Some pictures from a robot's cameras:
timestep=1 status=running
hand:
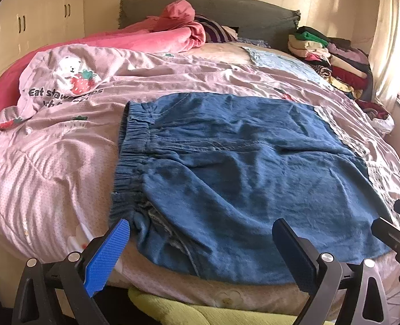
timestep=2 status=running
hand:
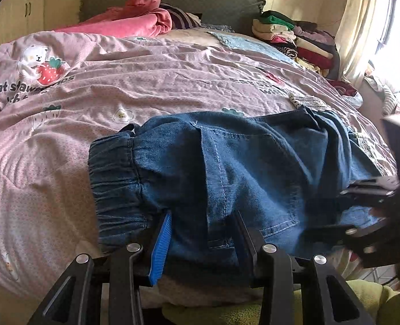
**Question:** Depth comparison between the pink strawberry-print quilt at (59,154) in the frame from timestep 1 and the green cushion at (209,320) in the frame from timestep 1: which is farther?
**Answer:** The pink strawberry-print quilt.

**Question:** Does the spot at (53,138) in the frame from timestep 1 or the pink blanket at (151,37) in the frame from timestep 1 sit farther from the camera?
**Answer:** The pink blanket at (151,37) in the frame from timestep 1.

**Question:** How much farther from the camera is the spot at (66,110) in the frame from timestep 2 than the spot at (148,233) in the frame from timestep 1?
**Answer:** 5.2 cm.

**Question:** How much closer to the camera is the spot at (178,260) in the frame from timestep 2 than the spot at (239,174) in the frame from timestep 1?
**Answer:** 9.0 cm.

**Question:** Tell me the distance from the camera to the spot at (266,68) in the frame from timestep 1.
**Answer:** 63.7 cm.

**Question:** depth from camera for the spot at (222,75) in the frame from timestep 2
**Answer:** 34.4 cm.

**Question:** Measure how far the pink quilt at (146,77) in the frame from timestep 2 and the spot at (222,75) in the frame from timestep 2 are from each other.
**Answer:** 16.0 cm.

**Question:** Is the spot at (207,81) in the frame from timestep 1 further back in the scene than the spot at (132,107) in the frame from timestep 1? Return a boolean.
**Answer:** True

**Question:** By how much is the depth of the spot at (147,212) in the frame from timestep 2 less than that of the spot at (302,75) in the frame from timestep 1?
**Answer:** 67.8 cm.

